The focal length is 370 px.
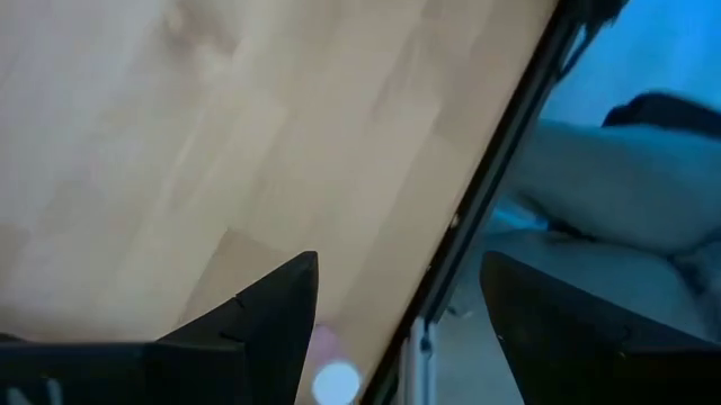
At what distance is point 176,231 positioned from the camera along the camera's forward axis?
0.756ft

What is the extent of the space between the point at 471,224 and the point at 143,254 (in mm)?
232

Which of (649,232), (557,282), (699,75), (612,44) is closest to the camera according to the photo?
(557,282)

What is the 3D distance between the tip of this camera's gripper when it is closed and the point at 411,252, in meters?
0.171

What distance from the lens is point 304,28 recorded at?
241 millimetres

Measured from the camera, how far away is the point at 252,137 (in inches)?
9.39

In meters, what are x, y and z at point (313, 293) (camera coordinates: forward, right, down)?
(0.099, -0.014, 0.024)

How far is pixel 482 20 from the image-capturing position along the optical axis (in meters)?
0.276

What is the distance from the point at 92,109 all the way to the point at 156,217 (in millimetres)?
72

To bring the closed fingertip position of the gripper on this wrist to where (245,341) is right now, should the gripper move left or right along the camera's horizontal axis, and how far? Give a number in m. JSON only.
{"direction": "left", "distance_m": 0.029}

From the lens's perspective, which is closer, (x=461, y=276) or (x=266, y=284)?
(x=266, y=284)

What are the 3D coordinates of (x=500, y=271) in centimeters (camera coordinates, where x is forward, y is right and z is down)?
(8.9, 3.3, 1.6)

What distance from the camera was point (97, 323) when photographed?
0.223m

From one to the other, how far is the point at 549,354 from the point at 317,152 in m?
0.204

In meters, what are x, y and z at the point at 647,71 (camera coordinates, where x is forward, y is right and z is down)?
(1.309, 1.029, -0.489)

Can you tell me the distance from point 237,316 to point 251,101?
0.198m

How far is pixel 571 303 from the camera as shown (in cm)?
7.0

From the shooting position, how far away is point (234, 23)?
9.02 inches

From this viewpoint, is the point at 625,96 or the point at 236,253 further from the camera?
the point at 625,96

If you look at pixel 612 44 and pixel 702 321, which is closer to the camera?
pixel 702 321

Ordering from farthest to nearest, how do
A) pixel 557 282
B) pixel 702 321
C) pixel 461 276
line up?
1. pixel 702 321
2. pixel 461 276
3. pixel 557 282

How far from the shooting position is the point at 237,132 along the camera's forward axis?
23.5 centimetres

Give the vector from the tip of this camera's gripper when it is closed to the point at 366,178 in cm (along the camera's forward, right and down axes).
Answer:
(15.3, -0.8, -3.9)

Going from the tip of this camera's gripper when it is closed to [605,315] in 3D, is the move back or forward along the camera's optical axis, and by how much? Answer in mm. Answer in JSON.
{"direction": "back", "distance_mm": 45}

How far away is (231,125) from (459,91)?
0.167m

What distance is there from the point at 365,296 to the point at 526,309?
201 millimetres

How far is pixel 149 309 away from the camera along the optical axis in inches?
9.05
